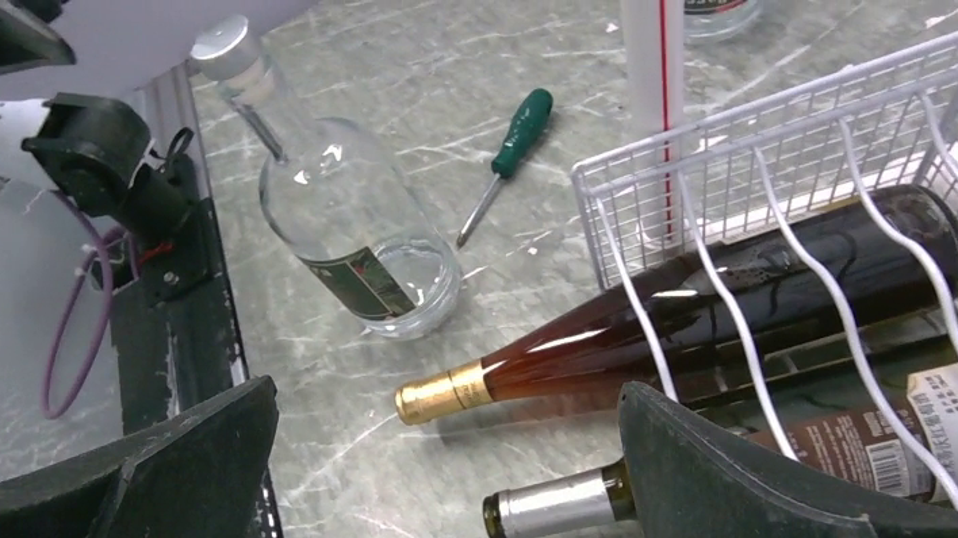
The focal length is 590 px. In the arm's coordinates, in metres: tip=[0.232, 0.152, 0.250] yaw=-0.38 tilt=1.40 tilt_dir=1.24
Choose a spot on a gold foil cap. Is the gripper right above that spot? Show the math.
Gold foil cap: at (449, 392)
Going straight down, the gripper lands at: (566, 535)
Gap right in the image ~ -0.067 m
Gap up in the image ~ 0.089 m
Image right, in the arm's axes = (cos(yaw), sin(yaw)) = (cos(-0.38), sin(-0.38)) = (0.929, -0.371)
Image up, in the arm's axes = (-sin(yaw), cos(yaw)) = (0.371, 0.929)
Move = gap right * image right + gap up * image up = -0.067 * (0.929, -0.371) + 0.089 * (0.371, 0.929) = (-0.029, 0.108) m
Target = tip + move = (0.232, 0.152) + (-0.029, 0.108) = (0.203, 0.260) m
Length of the move = sqrt((-0.029)**2 + 0.108**2) = 0.112 m
Lined up (within 0.02 m)? 0.112 >= 0.02, so no
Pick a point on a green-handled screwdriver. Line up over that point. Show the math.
Green-handled screwdriver: at (529, 120)
Going straight down, the gripper lands at: (566, 535)
Gap right in the image ~ -0.006 m
Gap up in the image ~ 0.341 m
Image right, in the arm's axes = (cos(yaw), sin(yaw)) = (cos(-0.38), sin(-0.38)) = (0.929, -0.371)
Image up, in the arm's axes = (-sin(yaw), cos(yaw)) = (0.371, 0.929)
Move = gap right * image right + gap up * image up = -0.006 * (0.929, -0.371) + 0.341 * (0.371, 0.929) = (0.121, 0.319) m
Target = tip + move = (0.232, 0.152) + (0.121, 0.319) = (0.353, 0.471) m
Length of the move = sqrt(0.121**2 + 0.319**2) = 0.341 m
Lined up already (within 0.02 m)? 0.341 >= 0.02, so no
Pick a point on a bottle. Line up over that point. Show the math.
Bottle: at (343, 210)
Going straight down, the gripper lands at: (566, 535)
Gap right in the image ~ -0.103 m
Gap up in the image ~ 0.172 m
Image right, in the arm's axes = (cos(yaw), sin(yaw)) = (cos(-0.38), sin(-0.38)) = (0.929, -0.371)
Image up, in the arm's axes = (-sin(yaw), cos(yaw)) = (0.371, 0.929)
Move = gap right * image right + gap up * image up = -0.103 * (0.929, -0.371) + 0.172 * (0.371, 0.929) = (-0.032, 0.198) m
Target = tip + move = (0.232, 0.152) + (-0.032, 0.198) = (0.200, 0.350) m
Length of the move = sqrt((-0.032)**2 + 0.198**2) = 0.201 m
Lined up already (within 0.02 m)? 0.201 >= 0.02, so no
